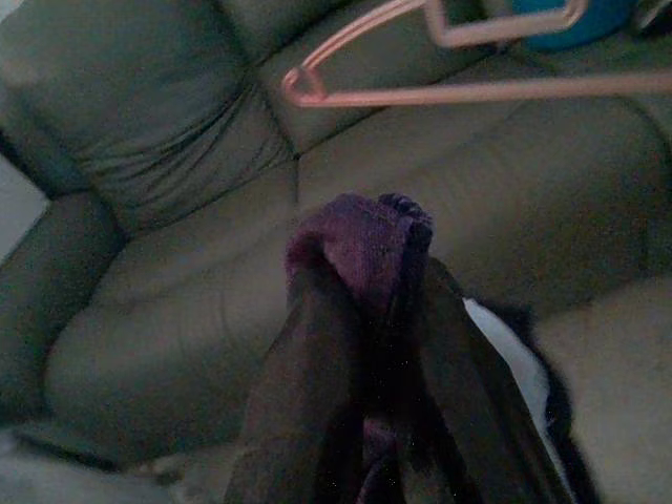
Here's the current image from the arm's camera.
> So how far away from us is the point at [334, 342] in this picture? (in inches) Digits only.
2.5
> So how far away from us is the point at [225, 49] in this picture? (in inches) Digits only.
38.4
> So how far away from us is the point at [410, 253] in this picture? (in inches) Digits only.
2.7
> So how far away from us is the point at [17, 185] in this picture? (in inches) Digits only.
39.1
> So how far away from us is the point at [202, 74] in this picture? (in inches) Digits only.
37.8
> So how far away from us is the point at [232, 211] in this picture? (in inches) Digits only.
36.4
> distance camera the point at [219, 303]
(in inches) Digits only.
27.7
